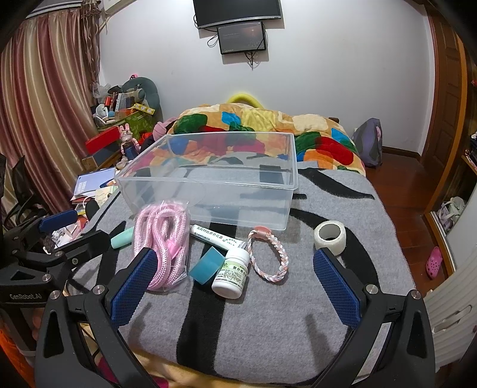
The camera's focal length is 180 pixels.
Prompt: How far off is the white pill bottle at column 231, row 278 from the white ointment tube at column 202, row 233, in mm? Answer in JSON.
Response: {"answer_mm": 81}

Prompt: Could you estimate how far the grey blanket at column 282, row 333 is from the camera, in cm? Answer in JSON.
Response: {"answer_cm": 13.0}

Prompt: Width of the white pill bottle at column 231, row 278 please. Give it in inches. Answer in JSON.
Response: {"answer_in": 1.0}

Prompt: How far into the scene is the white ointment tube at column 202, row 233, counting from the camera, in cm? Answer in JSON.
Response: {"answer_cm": 22.3}

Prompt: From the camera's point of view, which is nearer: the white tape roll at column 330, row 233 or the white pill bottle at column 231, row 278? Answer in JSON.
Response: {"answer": "white pill bottle"}

